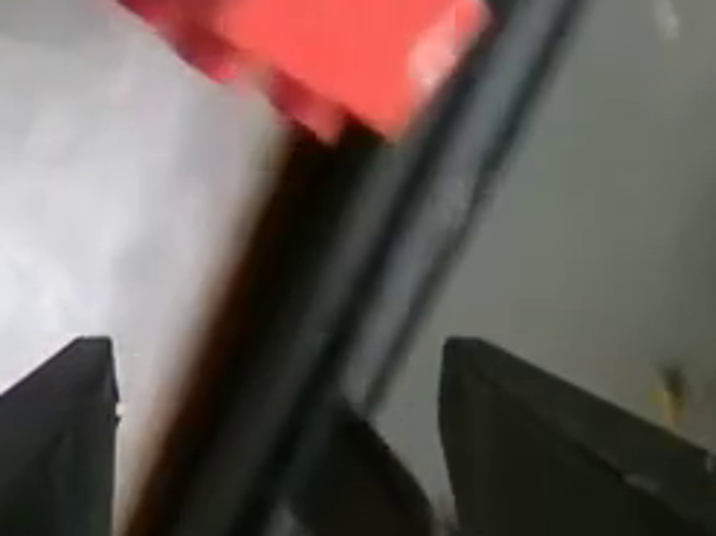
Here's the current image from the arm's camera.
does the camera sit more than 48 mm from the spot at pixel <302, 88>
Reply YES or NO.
YES
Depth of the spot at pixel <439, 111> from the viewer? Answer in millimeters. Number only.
157
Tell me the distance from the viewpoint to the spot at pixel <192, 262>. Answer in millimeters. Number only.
160
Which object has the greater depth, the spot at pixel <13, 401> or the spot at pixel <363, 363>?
spot at pixel <363, 363>
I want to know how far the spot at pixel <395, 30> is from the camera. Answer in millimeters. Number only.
111
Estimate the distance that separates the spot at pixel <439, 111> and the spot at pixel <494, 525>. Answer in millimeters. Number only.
81
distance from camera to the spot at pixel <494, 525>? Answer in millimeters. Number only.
93
